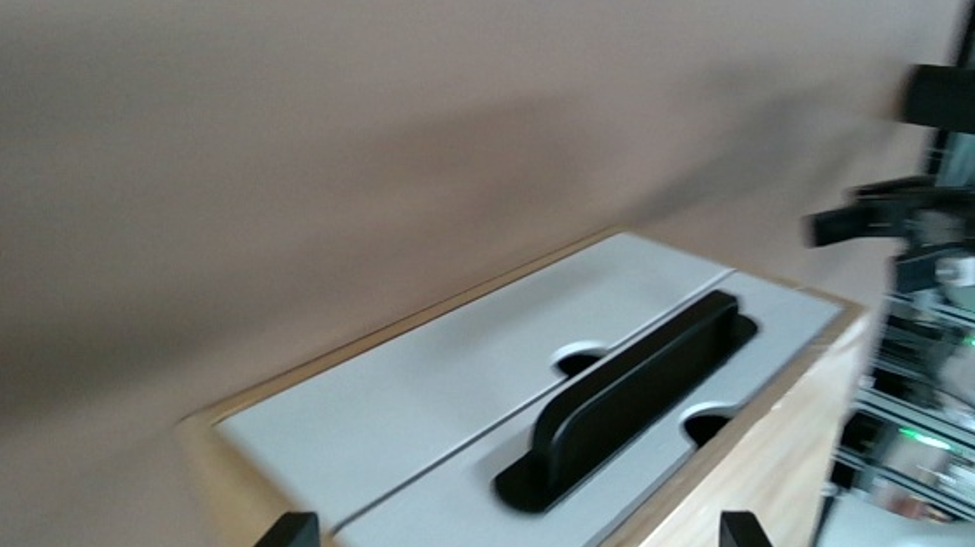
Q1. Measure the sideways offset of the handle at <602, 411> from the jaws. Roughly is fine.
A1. Right: 3 cm

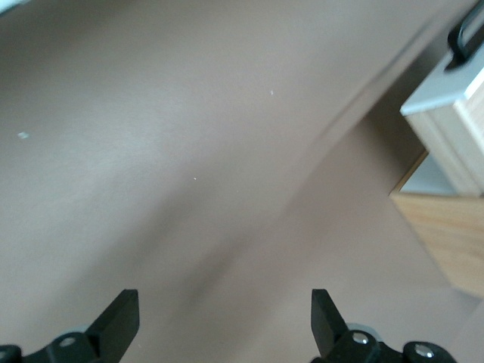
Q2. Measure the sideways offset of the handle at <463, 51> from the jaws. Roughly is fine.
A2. Right: 26 cm

